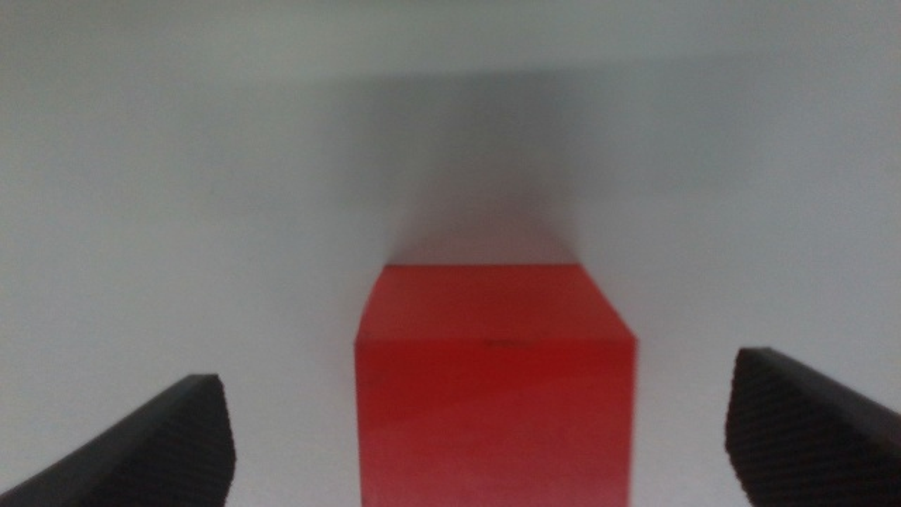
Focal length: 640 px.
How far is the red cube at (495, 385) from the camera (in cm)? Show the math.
Physical span ≈ 4.7 cm
Opposite edges: (358, 385), (632, 385)
Span in pixels = 632 − 358 = 274 px
Depth = focal length × physical span ÷ span in pixels = 640 × 4.7 ÷ 274 = 11.0 cm
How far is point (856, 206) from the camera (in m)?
0.148
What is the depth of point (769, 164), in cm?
14.6
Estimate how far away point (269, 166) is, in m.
0.148
